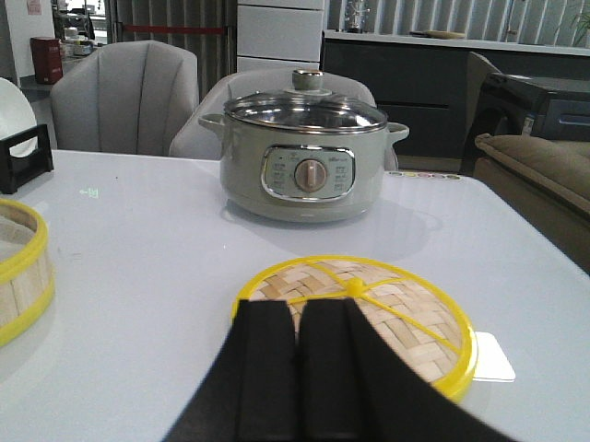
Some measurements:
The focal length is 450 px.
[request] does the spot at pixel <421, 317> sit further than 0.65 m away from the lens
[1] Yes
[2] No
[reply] 2
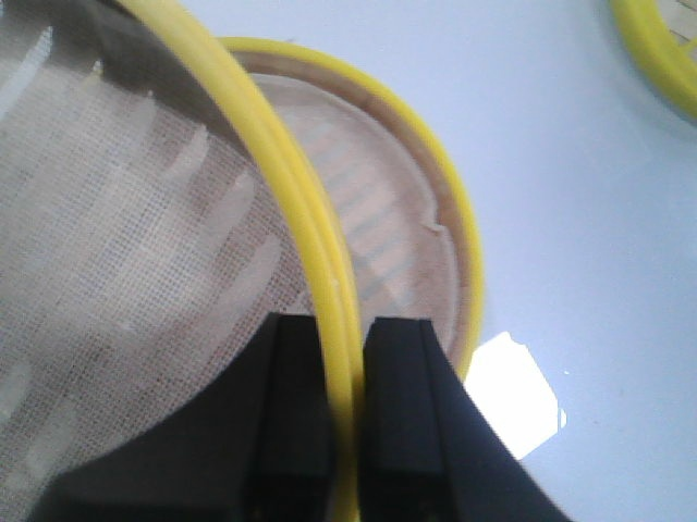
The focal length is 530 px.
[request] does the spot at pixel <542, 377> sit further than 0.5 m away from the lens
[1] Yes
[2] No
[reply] 2
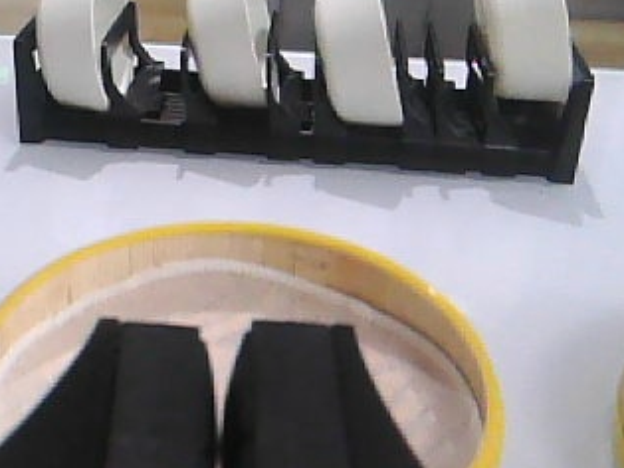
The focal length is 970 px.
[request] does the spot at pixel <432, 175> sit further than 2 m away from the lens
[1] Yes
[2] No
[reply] 2
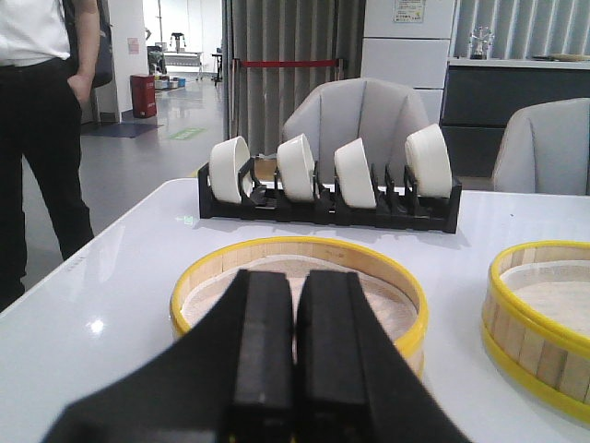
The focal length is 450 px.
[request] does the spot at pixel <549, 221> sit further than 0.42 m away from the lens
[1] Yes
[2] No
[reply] 1
